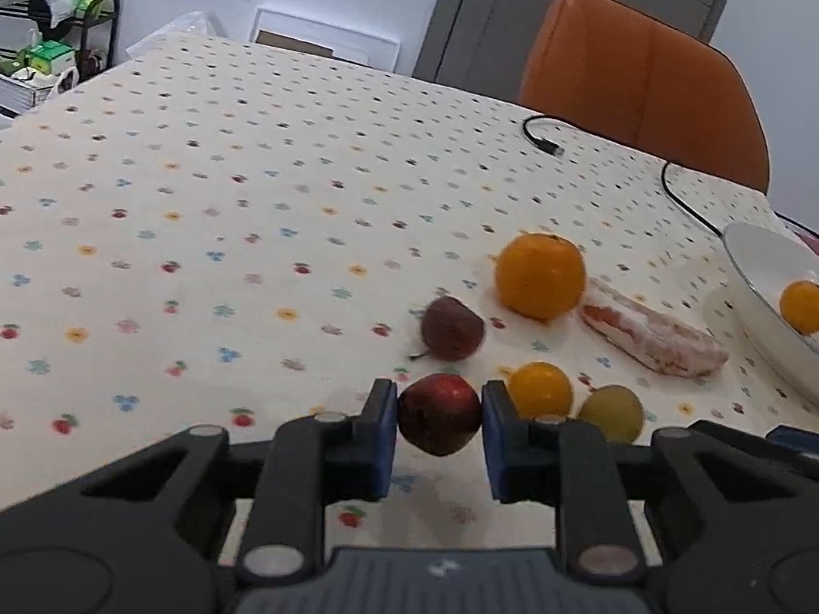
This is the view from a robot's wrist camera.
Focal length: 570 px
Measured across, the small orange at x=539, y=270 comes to 4.4 cm.
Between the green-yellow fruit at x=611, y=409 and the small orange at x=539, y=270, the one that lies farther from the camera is the small orange.
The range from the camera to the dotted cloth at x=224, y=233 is 24.5 cm.
